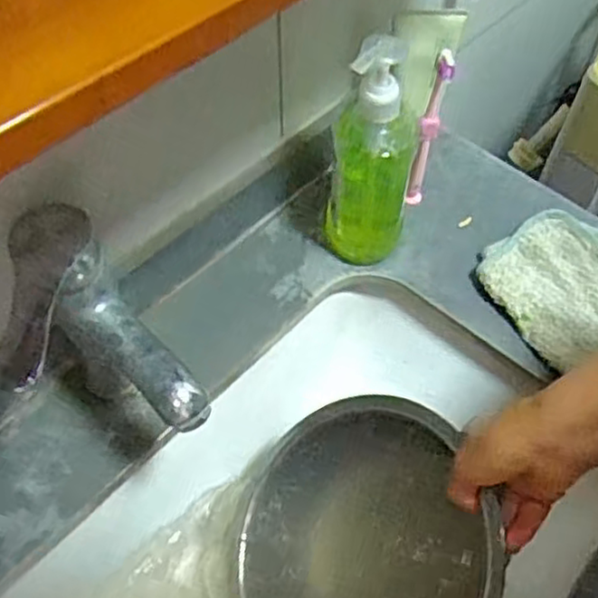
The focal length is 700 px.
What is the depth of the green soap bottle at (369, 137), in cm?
54.2
